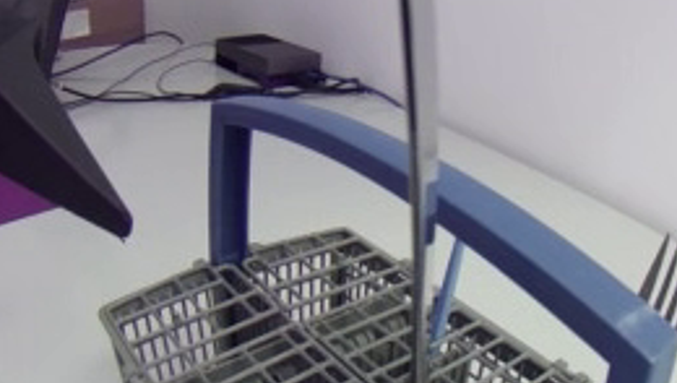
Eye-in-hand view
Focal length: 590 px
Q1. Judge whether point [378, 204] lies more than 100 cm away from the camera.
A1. No

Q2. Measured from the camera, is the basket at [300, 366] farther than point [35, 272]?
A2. No

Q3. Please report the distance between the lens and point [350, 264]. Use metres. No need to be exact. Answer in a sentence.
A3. The depth of point [350, 264] is 0.30 m.

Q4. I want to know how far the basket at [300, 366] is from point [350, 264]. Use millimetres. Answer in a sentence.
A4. A string stretched from the basket at [300, 366] to point [350, 264] would measure 79 mm.

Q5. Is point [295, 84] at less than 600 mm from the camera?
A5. No

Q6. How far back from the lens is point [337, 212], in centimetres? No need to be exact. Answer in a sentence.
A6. From where the picture was taken, point [337, 212] is about 62 cm away.

